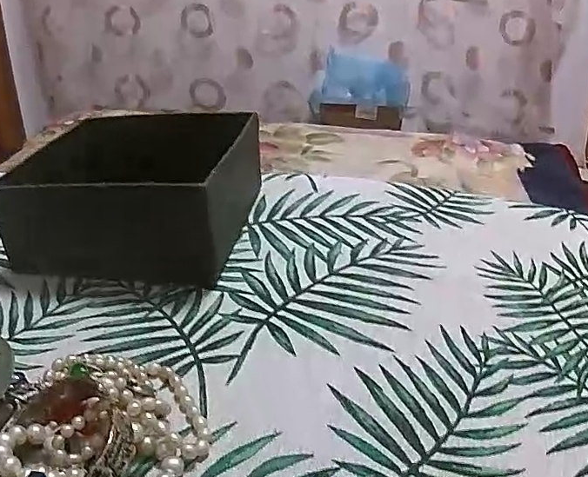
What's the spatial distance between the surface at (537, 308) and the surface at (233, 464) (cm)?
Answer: Roughly 18.1 cm.
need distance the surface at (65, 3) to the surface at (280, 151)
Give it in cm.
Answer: Roughly 143.6 cm.
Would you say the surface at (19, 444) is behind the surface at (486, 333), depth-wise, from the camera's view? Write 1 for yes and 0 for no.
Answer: 0
